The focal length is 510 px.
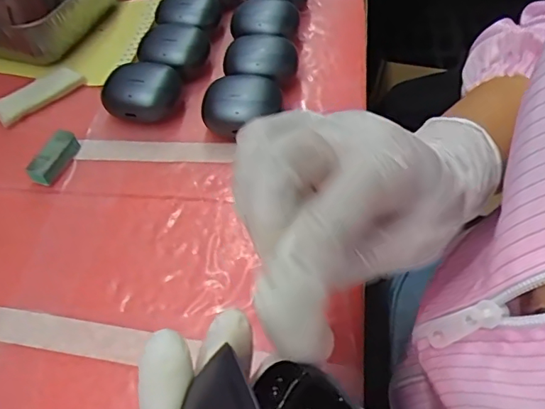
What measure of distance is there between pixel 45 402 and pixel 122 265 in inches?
3.30

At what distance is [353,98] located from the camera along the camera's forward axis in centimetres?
39.0

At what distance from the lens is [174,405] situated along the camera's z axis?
6.17 inches

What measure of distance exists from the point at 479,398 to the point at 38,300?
23.6 centimetres

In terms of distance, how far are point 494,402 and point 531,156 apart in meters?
0.09

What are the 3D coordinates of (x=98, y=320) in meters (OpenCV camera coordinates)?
(-0.097, 0.065, 0.282)

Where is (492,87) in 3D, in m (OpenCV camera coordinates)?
(0.135, -0.072, 0.310)

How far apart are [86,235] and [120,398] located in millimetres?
111

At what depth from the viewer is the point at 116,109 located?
37.2 centimetres

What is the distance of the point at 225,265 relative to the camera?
0.30 metres

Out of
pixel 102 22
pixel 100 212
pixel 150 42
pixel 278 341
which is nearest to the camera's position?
pixel 278 341

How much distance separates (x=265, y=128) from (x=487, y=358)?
0.12 metres

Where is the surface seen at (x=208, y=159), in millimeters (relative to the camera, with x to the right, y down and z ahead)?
(-45, -32, 354)

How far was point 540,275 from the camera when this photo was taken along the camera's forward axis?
0.18 metres

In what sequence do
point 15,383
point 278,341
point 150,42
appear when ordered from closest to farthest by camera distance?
point 278,341, point 15,383, point 150,42

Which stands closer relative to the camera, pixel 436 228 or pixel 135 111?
pixel 436 228

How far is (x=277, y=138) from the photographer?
19.1cm

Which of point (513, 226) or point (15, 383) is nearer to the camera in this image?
point (513, 226)

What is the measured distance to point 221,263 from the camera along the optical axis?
0.988ft

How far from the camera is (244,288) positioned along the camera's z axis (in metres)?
0.29

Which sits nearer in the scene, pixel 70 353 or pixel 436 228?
pixel 436 228

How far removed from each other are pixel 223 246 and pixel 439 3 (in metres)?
1.25

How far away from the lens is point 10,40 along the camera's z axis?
414 mm
